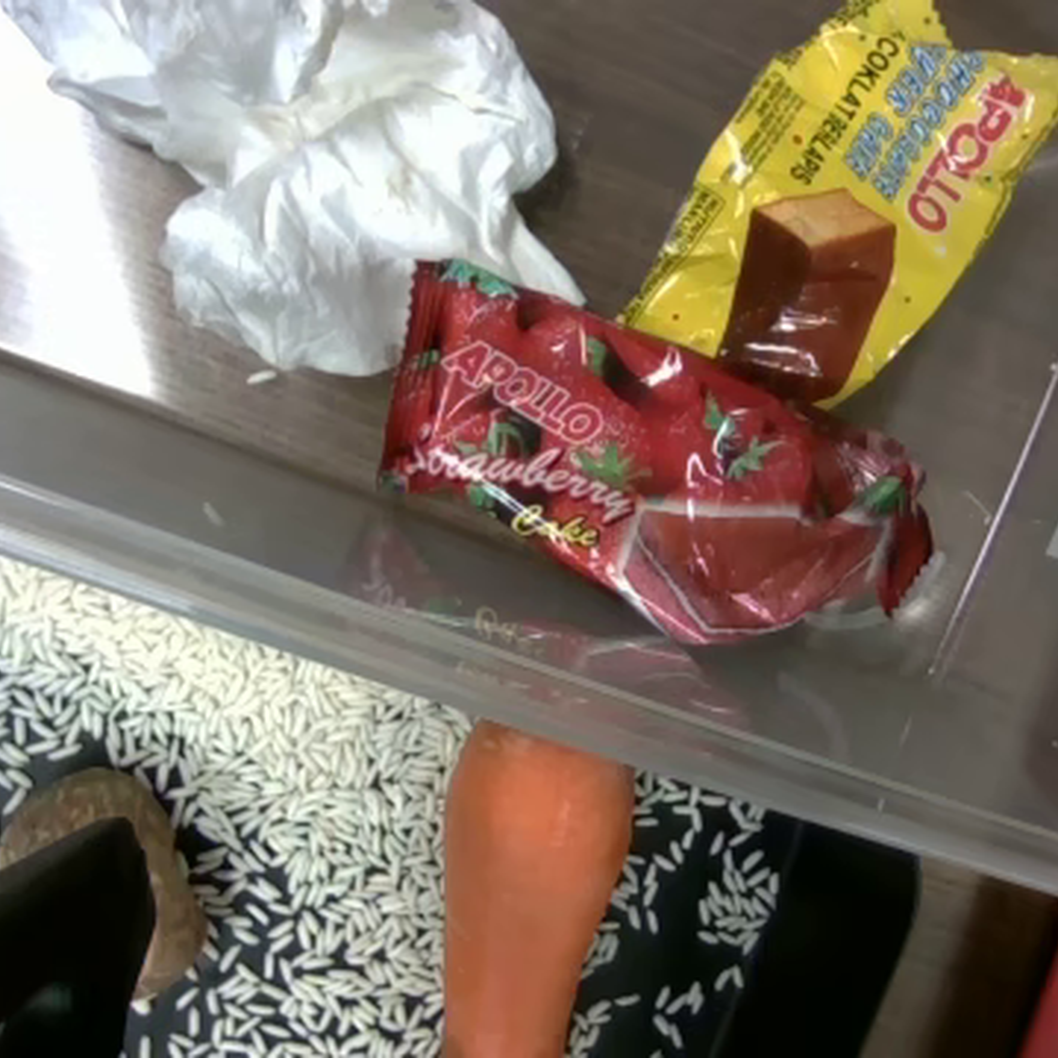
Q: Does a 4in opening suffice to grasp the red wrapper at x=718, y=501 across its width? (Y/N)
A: Y
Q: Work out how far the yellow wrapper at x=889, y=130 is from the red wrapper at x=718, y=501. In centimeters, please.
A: 8.0cm
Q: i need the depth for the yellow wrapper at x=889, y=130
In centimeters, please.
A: 18.6cm
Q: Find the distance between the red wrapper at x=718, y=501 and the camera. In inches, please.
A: 7.3in
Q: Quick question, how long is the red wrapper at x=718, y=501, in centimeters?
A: 10.6cm
